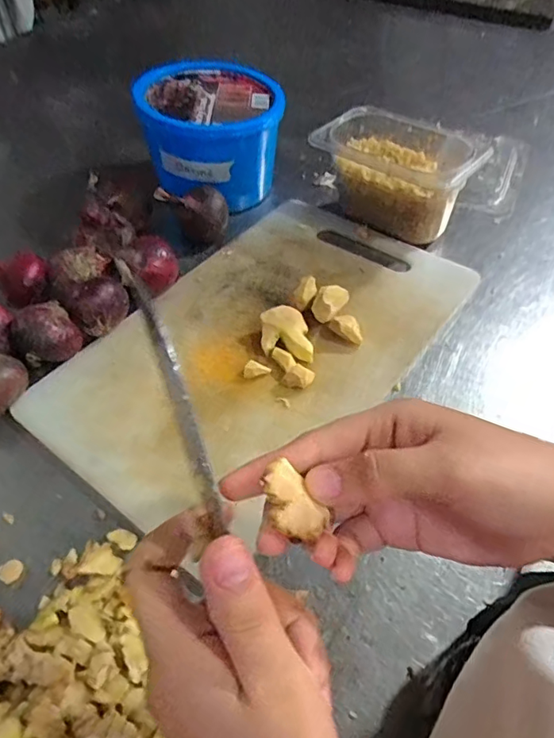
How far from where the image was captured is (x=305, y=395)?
1.516 ft

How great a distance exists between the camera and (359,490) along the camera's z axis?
207mm

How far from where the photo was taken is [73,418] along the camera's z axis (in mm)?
457

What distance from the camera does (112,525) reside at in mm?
394

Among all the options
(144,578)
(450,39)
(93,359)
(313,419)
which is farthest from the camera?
(450,39)

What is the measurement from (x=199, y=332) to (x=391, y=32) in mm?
1068

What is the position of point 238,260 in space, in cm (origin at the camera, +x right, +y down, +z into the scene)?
(-4.2, -11.9, 59.0)

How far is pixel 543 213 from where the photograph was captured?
638 mm

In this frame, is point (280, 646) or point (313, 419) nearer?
point (280, 646)

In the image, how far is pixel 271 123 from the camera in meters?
0.603

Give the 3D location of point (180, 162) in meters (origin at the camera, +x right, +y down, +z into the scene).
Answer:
(-0.107, -0.229, 0.596)

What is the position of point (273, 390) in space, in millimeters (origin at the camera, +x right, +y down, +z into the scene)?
(-3, 18, 466)

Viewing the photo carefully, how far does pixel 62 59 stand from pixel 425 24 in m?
1.200

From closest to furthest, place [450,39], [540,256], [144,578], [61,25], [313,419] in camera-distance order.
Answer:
[144,578] < [313,419] < [540,256] < [450,39] < [61,25]

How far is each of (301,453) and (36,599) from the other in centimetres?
25.2

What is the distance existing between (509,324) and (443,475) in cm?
36.8

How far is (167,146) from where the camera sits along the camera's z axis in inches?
23.09

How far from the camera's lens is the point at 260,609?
0.560 feet

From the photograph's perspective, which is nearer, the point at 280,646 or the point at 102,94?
the point at 280,646

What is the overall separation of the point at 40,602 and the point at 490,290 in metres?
0.481

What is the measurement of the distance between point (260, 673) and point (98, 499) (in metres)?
0.276

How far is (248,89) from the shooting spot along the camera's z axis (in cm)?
63.1

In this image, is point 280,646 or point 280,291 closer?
point 280,646
